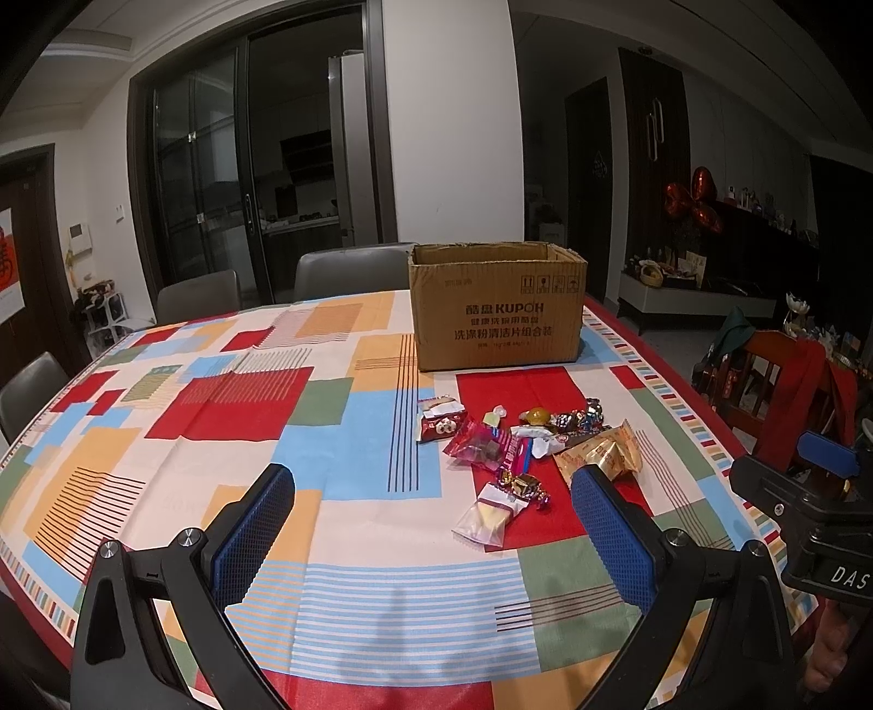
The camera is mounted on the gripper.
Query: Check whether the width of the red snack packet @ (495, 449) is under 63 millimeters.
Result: yes
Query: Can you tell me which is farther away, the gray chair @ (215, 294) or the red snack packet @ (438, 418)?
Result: the gray chair
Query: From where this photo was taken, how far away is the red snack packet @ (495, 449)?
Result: 308 millimeters
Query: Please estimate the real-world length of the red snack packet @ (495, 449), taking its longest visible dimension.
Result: 62 millimeters
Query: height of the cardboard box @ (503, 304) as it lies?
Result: 150 millimeters
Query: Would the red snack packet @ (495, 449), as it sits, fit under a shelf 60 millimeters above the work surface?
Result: yes
